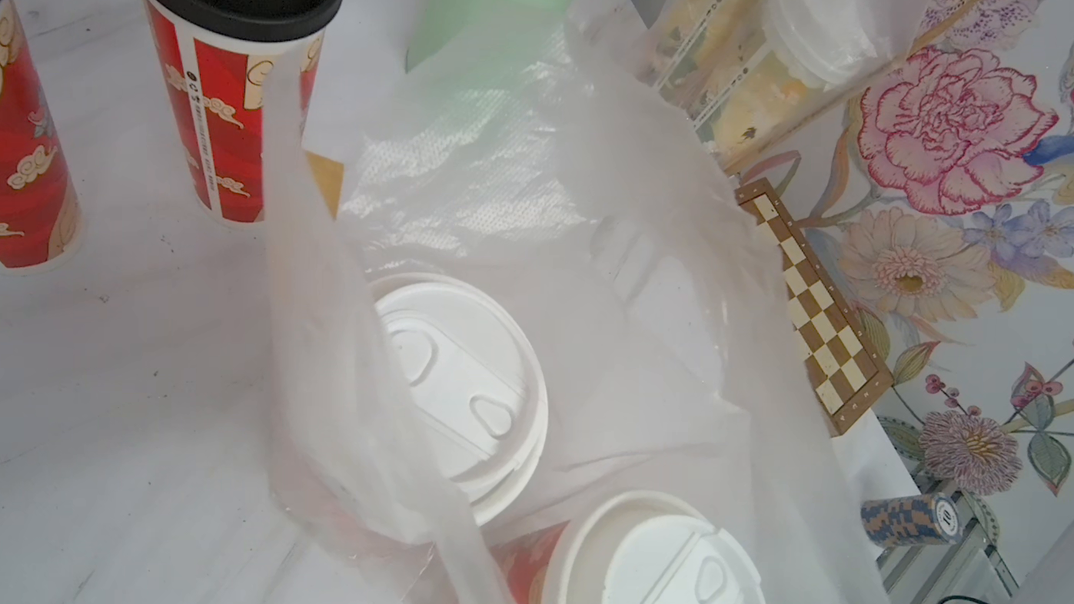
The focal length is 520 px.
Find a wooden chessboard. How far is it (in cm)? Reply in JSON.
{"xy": [847, 373], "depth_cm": 50.9}
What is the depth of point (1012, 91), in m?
0.451
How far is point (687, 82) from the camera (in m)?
0.498
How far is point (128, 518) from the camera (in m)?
0.276
